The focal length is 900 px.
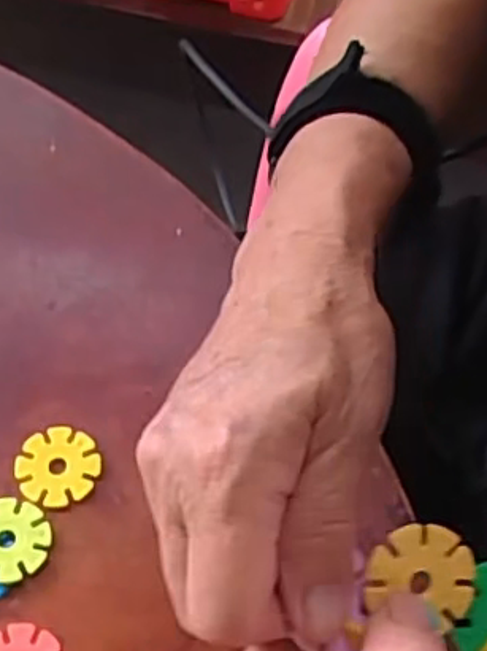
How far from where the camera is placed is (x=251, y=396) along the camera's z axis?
23.1 cm

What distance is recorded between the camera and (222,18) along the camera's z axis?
752 millimetres

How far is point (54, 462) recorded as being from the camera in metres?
0.34

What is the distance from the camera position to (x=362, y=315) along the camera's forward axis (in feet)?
0.83

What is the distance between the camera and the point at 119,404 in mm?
354

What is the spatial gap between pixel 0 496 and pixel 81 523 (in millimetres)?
32

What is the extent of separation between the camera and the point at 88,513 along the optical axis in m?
0.33

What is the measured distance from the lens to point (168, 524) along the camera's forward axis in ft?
0.78

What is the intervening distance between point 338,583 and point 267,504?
0.03 metres

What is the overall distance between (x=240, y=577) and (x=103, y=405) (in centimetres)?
14.6

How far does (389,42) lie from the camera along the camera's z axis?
0.32m

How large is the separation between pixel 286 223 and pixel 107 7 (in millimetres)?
560

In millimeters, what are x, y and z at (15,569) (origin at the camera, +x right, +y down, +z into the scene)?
(-82, 87, 318)

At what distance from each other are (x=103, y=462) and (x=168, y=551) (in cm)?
10.9

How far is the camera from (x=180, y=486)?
0.23 m

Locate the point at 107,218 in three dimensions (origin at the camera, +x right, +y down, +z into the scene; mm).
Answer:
(-61, -47, 402)

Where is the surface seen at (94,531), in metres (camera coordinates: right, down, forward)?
(-0.055, 0.076, 0.330)
